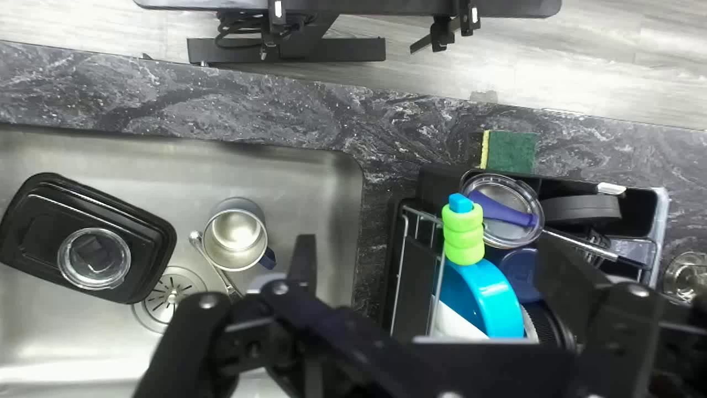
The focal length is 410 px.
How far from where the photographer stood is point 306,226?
68.5 cm

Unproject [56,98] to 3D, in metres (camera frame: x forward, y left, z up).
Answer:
(0.437, 0.320, 0.111)

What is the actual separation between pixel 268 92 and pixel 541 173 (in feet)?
1.329

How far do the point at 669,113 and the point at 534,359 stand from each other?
196.9cm

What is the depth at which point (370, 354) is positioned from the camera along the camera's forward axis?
0.083 metres

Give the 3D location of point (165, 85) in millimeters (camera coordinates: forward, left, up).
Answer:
(461, 214, 131)

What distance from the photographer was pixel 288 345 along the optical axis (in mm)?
114

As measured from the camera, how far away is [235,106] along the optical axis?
1.585 ft

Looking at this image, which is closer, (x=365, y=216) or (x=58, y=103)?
(x=58, y=103)

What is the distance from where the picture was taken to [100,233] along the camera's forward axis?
55.9 centimetres

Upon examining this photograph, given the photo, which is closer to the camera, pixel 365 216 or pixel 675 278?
pixel 365 216

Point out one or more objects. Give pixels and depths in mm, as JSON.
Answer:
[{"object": "metal sink", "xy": [309, 182], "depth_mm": 674}, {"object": "lime-green grip", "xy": [463, 232], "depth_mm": 371}, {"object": "sponge", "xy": [512, 150], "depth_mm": 569}]

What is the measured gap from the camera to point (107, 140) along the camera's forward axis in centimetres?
59.0

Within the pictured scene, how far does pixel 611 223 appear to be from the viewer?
1.659 feet

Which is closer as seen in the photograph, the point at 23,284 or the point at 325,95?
the point at 325,95

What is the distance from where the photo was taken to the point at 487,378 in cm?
8.4

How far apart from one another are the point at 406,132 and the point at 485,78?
3.208 feet

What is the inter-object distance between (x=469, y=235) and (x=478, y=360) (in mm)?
293
